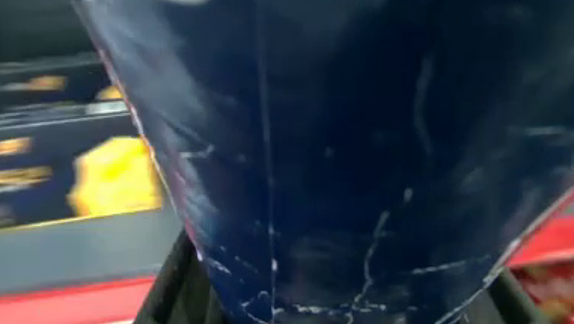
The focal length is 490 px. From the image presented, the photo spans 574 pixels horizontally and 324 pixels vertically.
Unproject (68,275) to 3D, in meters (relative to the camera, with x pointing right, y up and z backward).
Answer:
(-0.177, -0.092, -0.403)

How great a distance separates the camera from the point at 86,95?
0.53 m

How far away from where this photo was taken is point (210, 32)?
3.8 cm

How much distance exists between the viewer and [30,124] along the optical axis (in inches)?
15.92

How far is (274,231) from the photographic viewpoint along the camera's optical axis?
0.176 feet

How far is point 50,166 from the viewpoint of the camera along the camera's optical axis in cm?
42.3

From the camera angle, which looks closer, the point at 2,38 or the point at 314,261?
the point at 314,261

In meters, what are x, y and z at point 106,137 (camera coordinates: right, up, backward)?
(-0.149, 0.019, -0.423)

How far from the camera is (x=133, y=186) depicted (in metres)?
0.45

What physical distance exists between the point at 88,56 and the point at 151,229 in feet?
0.66

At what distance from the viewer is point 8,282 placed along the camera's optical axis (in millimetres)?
393

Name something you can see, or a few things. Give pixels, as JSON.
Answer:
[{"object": "dark blue can", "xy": [372, 155]}]

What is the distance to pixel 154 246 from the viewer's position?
433mm

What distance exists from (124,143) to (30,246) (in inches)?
4.82

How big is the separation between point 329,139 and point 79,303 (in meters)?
0.41
